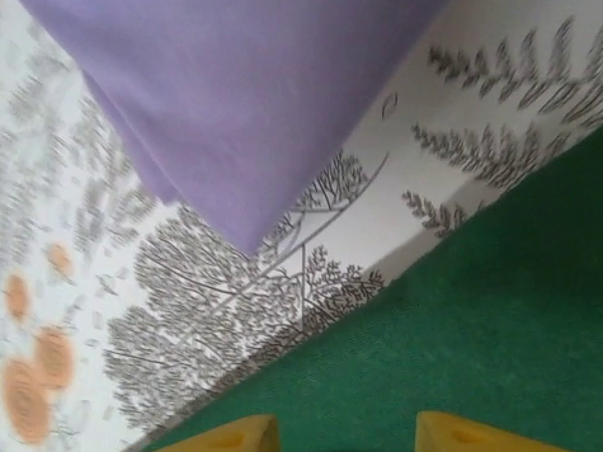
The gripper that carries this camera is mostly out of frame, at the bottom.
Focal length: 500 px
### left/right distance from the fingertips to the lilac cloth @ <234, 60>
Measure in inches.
Left: 1.1 inches

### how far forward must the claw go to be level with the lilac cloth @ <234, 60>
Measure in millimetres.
61 millimetres

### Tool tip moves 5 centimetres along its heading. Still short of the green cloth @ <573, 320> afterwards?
No

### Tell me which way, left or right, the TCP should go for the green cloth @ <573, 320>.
Right

